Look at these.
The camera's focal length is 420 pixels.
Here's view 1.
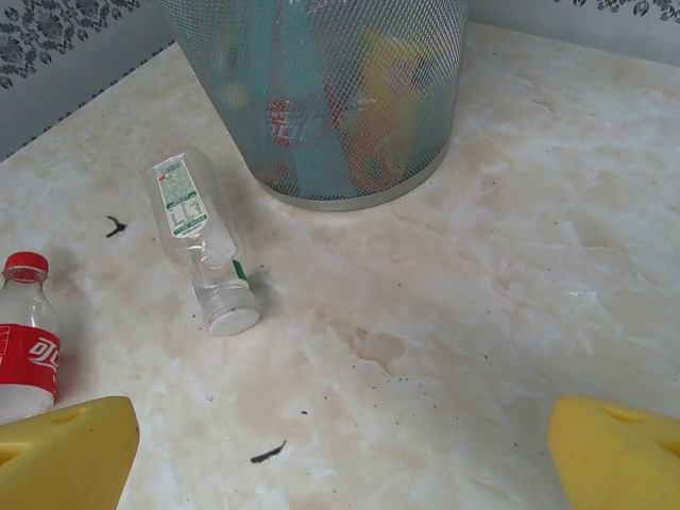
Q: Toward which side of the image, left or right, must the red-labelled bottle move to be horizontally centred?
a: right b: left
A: a
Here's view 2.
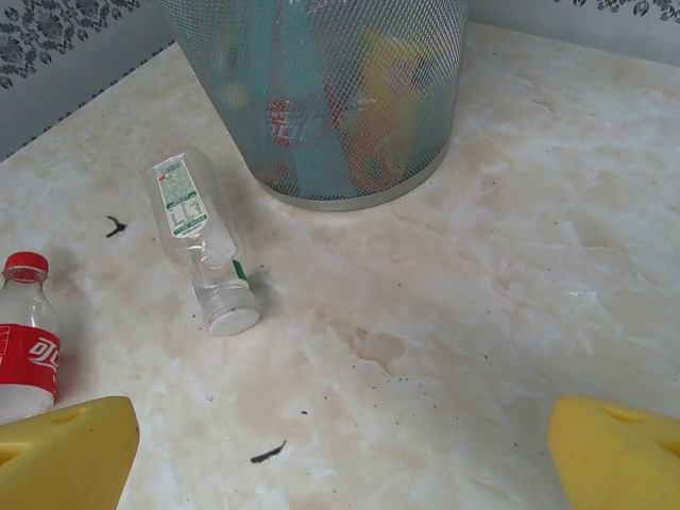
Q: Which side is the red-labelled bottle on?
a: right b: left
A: b
